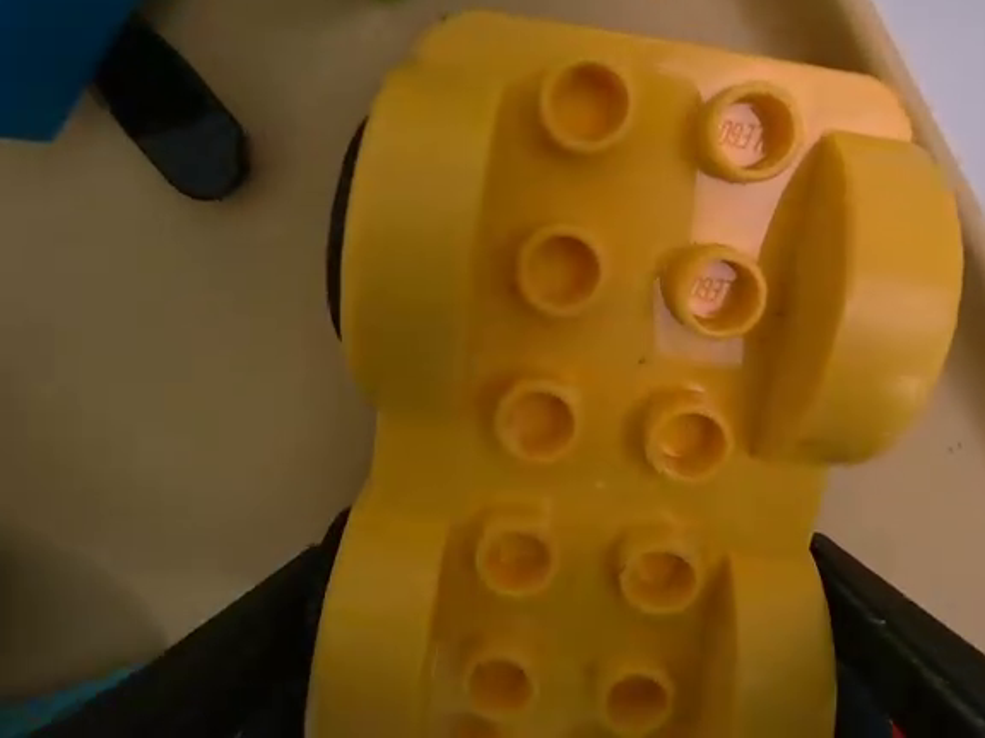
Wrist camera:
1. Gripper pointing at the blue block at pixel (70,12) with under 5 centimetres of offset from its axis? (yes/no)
No.
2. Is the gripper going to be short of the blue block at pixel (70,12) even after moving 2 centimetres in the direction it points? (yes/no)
No.
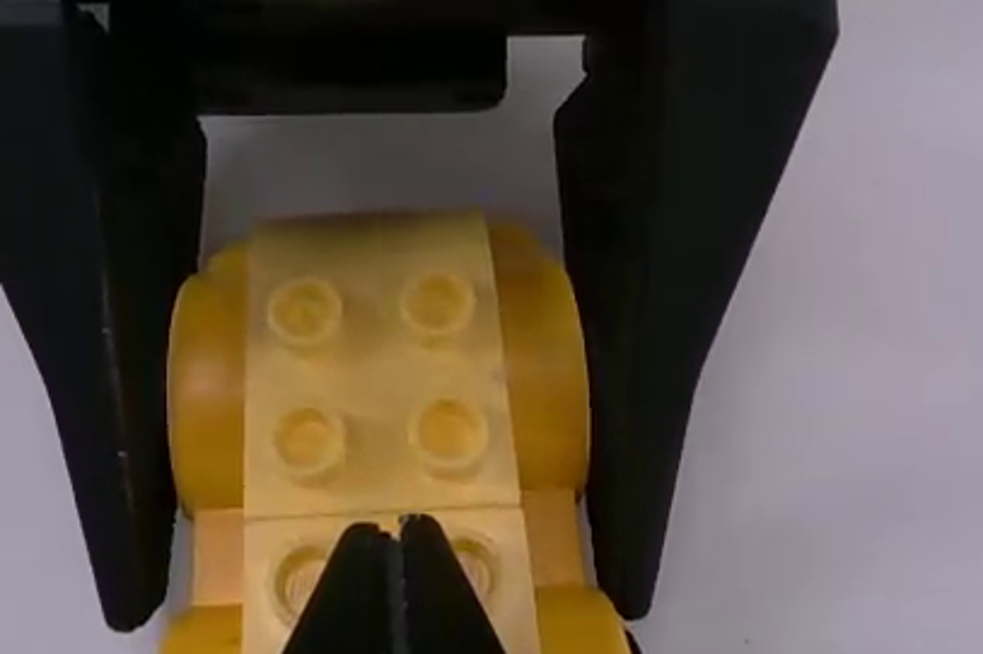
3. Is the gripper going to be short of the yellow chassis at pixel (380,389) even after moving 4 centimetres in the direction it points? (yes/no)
No.
